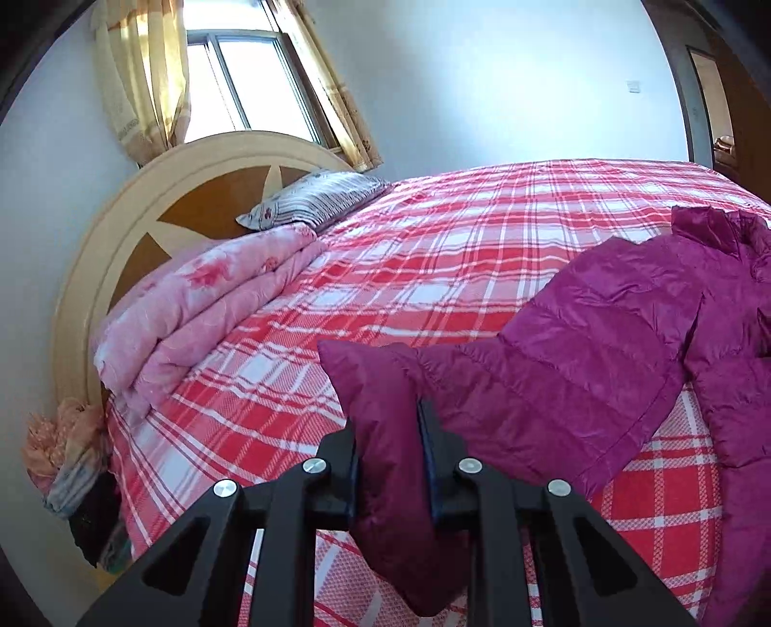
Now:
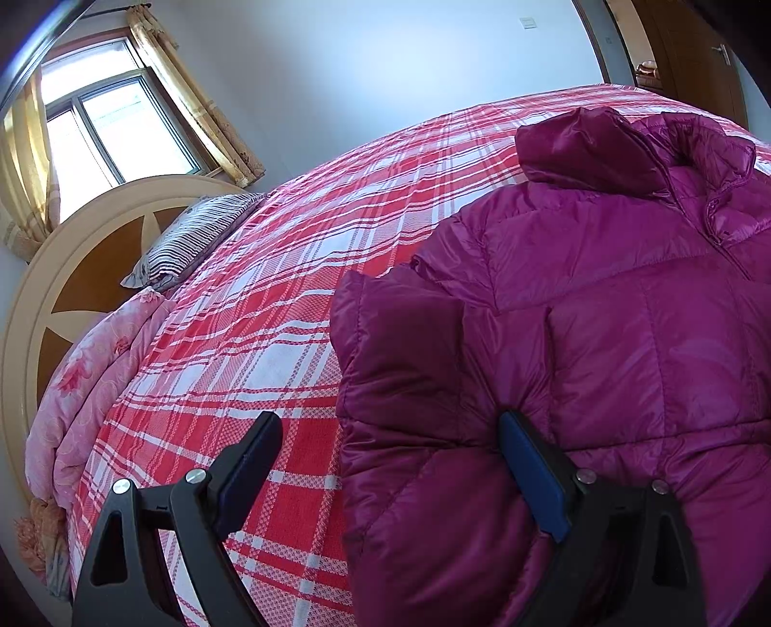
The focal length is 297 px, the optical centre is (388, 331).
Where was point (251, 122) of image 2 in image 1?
[369, 115]
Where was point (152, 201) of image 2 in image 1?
[280, 155]
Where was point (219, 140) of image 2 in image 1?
[346, 121]
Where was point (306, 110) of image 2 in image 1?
[425, 118]
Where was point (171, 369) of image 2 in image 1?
[385, 286]
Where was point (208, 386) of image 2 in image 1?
[480, 296]
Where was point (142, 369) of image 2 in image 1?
[308, 288]
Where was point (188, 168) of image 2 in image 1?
[309, 138]
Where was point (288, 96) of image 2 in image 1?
[410, 100]
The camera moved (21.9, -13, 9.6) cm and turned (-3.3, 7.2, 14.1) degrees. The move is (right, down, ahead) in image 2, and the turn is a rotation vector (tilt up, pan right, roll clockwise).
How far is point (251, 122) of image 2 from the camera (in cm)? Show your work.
Match in image 1: (369, 115)
Lens distortion: too large to triangulate
Depth by eye ≈ 160.7 cm
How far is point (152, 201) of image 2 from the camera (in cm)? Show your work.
Match in image 1: (280, 155)
Lens distortion: too large to triangulate
Depth by eye ≈ 88.4 cm
